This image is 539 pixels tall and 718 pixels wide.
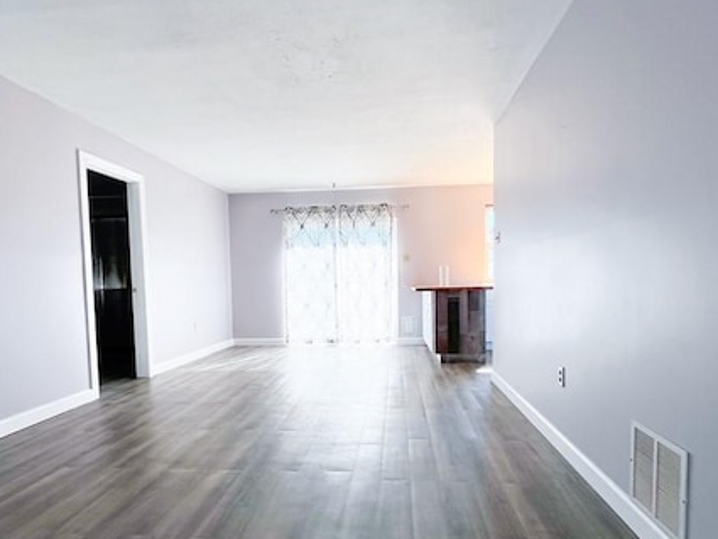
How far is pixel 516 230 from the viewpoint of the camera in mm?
3572

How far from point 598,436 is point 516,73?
98.0 inches

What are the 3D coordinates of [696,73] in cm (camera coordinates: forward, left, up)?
(142, -101, 58)

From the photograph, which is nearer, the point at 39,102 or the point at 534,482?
the point at 534,482

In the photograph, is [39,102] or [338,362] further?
[338,362]

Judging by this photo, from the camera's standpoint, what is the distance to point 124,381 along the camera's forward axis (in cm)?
487

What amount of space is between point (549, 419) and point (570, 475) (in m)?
0.52

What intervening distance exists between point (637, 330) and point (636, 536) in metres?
0.78

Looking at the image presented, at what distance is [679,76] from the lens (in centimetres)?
151

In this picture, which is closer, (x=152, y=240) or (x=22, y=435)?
(x=22, y=435)

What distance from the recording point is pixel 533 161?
3146mm

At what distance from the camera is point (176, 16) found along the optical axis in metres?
2.56

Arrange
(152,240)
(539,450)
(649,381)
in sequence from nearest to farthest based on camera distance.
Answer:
(649,381), (539,450), (152,240)

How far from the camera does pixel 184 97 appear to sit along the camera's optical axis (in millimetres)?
3696

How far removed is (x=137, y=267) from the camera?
504 cm

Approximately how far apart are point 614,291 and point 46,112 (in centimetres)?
414

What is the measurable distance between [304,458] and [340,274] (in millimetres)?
4976

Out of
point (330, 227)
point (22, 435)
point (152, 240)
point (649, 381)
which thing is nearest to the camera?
point (649, 381)

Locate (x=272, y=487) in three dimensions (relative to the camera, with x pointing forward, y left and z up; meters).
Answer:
(2.15, 0.42, -1.07)

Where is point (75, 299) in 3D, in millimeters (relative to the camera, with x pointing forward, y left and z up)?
(3857, 2387, -272)

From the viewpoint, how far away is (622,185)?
6.13 ft

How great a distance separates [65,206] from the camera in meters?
3.82

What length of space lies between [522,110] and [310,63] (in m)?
1.55
